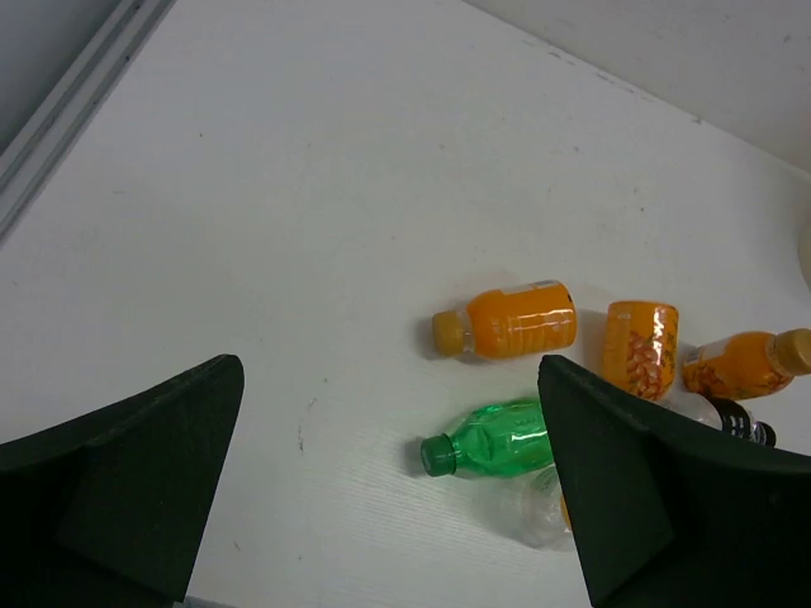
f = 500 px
Q: How far does the hand have to reach forward to get level with the orange bottle at [525, 319] in centimetres? Answer in a sentence.
A: The gripper's remaining advance to be level with the orange bottle at [525, 319] is 17.0 cm.
Q: You're trying to reach the green bottle at [502, 442]. Move left or right? Answer in a sentence.
A: With respect to the fingers, the green bottle at [502, 442] is located on the right.
Q: left shift needed to align gripper with the tan cap at [790, 341]?
A: no
